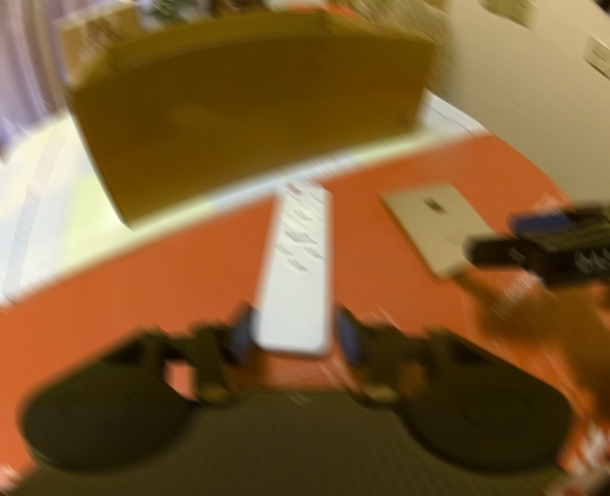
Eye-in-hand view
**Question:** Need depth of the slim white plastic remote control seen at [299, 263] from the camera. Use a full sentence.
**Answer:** The distance from the camera to the slim white plastic remote control seen at [299, 263] is 6.8 in.

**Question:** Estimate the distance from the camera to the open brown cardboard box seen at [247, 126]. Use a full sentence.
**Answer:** From the lens, the open brown cardboard box seen at [247, 126] is about 7.8 in away.

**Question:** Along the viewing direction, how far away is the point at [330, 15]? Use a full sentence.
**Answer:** The camera is separated from the point at [330, 15] by 12.6 in.

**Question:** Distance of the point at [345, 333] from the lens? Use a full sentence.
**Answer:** The distance between the lens and the point at [345, 333] is 4.9 in.

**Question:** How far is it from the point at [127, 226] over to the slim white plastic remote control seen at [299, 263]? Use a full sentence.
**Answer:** The segment joining the point at [127, 226] and the slim white plastic remote control seen at [299, 263] has a length of 5.8 in.

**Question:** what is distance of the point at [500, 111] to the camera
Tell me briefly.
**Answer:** The scene depth at the point at [500, 111] is 26.0 in.

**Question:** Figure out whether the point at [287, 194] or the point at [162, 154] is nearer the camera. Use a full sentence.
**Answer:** Between the point at [287, 194] and the point at [162, 154], the nearer to the camera turns out to be the point at [162, 154].

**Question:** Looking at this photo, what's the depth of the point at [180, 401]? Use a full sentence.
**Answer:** Along the camera's viewing axis, the point at [180, 401] is 2.1 in out.

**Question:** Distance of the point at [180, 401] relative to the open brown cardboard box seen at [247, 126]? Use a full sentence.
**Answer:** The distance from the open brown cardboard box seen at [247, 126] to the point at [180, 401] is 7.5 in.

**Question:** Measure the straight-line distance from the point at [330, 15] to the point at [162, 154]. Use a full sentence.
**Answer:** The point at [330, 15] and the point at [162, 154] are 13.5 in apart.

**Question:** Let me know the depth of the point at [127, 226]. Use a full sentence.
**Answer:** Looking through the camera, the point at [127, 226] is about 8.1 in away.

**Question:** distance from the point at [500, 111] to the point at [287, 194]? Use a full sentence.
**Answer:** The 3D distance between the point at [500, 111] and the point at [287, 194] comes to 34.2 in.

